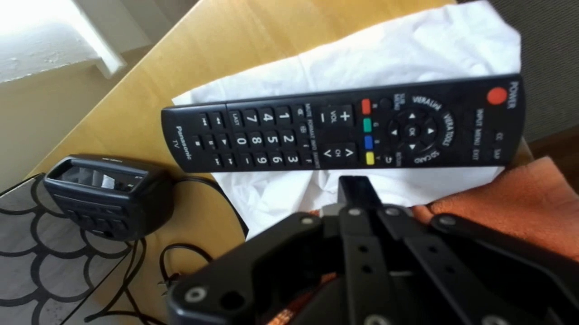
the black remote at pixel (334, 132) distance from lens - 19.7 centimeters
depth reading for the crumpled white sheet at pixel (280, 72) - 20.6 centimeters
the black remote at pixel (334, 132) span - 21.6 centimeters
dist the black remote at pixel (334, 132) to the crumpled white sheet at pixel (280, 72) - 5.1 centimeters
